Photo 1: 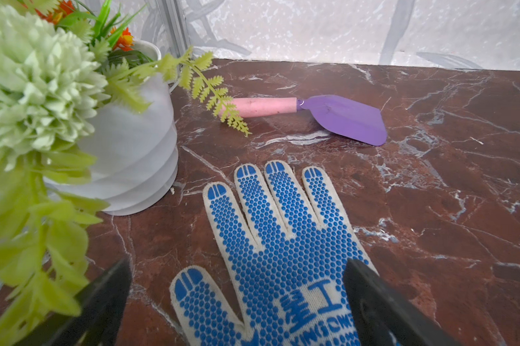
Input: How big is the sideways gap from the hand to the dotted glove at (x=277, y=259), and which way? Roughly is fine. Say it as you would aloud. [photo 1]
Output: thirty-three millimetres to the right
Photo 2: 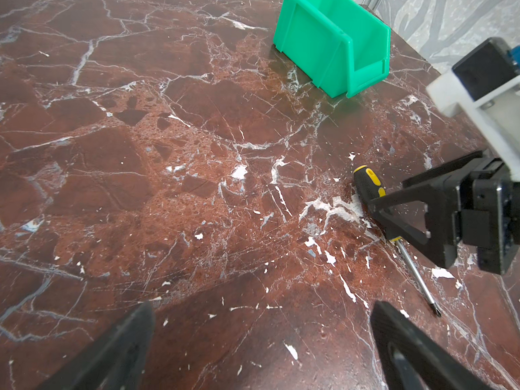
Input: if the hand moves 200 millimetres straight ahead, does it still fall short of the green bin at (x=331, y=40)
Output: yep
